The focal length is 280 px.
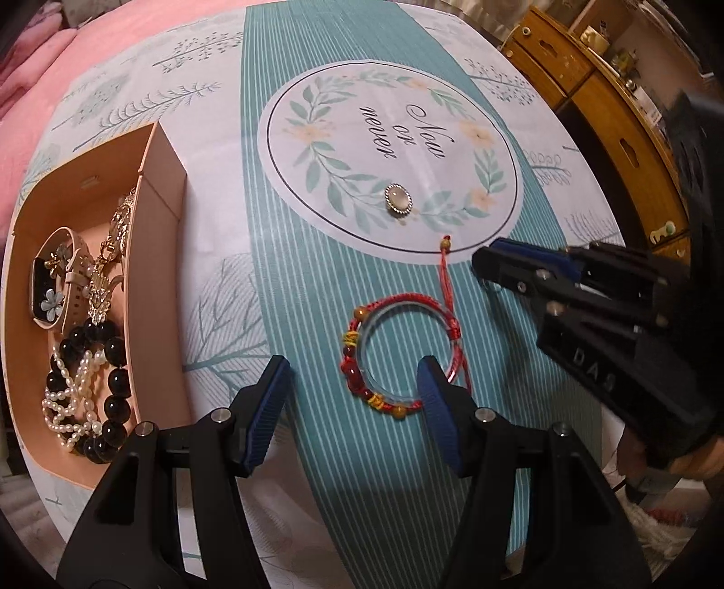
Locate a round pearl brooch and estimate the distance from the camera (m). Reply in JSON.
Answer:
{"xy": [398, 200], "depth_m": 0.161}

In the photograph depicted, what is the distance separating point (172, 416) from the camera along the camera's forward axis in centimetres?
9.5

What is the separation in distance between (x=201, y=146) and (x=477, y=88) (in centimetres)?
26.7

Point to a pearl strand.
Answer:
(72, 428)

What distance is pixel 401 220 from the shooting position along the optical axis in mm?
158

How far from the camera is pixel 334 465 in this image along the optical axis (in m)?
0.119

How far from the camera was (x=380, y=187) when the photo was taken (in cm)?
16.2

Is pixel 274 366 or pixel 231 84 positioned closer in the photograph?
pixel 274 366

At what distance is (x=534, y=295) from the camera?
0.108 meters

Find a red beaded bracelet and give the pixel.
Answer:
(401, 351)

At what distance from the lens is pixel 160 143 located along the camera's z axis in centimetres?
10.4

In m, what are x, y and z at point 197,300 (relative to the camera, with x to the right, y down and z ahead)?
(-0.082, 0.008, 0.129)

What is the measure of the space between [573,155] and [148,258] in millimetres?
395

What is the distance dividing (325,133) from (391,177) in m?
0.055

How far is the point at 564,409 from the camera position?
14.5 centimetres

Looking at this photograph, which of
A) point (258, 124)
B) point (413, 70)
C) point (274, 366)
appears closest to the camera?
point (274, 366)

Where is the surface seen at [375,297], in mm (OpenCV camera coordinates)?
(10, 7, 145)

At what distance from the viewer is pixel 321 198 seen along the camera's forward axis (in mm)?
154

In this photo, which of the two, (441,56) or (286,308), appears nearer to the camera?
(286,308)

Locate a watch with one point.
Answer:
(52,290)

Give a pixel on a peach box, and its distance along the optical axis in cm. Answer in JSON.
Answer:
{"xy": [156, 195], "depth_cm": 10.7}

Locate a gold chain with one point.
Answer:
(118, 227)

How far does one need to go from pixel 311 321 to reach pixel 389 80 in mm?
212
